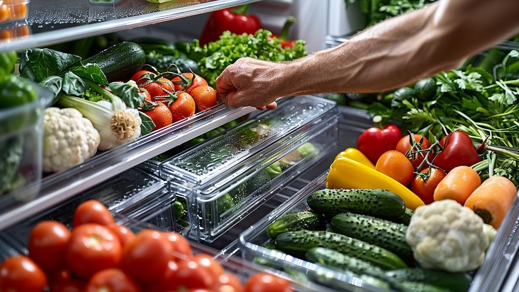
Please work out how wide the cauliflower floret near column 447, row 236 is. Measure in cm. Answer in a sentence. It measures about 8.1cm.
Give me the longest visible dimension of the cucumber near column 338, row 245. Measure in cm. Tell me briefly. 14.1cm, roughly.
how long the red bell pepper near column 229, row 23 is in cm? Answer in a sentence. It's 9.3cm long.
